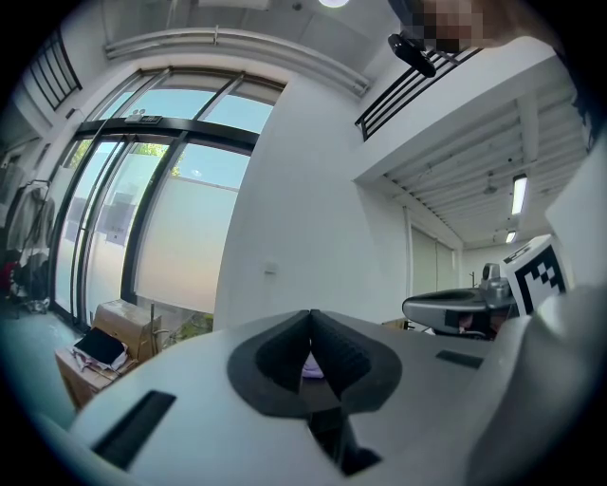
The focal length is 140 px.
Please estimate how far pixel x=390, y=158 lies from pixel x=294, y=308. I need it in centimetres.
168 cm

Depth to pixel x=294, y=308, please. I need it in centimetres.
107 cm

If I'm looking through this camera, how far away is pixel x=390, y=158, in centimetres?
120 cm

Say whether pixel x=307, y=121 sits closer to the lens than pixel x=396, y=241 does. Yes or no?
yes

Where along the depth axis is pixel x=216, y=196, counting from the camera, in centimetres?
125 cm

